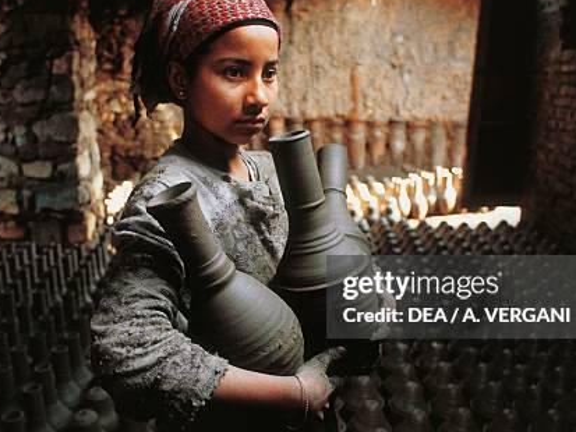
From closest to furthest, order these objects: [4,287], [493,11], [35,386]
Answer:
[35,386], [4,287], [493,11]

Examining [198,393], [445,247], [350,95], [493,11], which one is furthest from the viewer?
[350,95]

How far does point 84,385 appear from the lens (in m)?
2.36

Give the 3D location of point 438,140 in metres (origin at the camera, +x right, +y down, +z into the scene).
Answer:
(2.18, -1.11, 8.03)

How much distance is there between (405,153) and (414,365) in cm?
565

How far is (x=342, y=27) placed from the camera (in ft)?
25.2

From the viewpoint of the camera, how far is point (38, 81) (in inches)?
170

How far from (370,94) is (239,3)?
7130 millimetres

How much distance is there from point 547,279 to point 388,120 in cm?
457

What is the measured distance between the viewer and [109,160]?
25.1ft

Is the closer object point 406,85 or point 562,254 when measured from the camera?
point 562,254

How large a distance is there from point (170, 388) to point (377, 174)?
7.37m

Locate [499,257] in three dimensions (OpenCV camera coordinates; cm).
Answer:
(153, 29, 404)

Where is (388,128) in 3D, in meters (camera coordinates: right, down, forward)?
(1.47, -1.28, 8.05)

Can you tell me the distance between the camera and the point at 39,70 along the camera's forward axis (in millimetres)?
4301

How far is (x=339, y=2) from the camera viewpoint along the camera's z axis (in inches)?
297

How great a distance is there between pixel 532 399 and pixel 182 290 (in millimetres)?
1977

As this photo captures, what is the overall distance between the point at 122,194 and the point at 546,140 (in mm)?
4765

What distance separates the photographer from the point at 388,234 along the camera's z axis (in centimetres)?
429

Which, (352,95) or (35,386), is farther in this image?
(352,95)

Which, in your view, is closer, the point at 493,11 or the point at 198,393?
the point at 198,393

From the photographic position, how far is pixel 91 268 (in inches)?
141

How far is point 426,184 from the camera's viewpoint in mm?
7436
